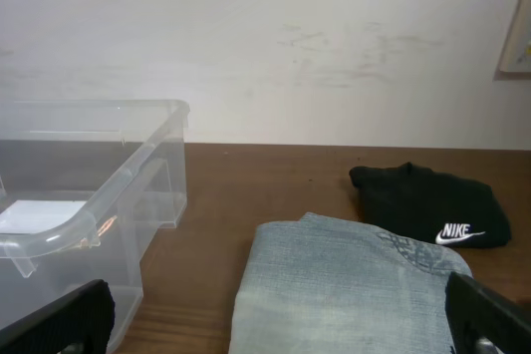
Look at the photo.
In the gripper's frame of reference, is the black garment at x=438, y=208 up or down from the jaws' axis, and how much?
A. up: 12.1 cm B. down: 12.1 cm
B.
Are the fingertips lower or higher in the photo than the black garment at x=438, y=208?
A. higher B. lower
B.
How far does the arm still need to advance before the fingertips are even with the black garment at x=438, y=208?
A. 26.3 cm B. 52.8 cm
A.
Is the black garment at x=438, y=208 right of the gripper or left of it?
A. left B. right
B.
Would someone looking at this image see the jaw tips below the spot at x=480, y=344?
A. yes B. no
B.
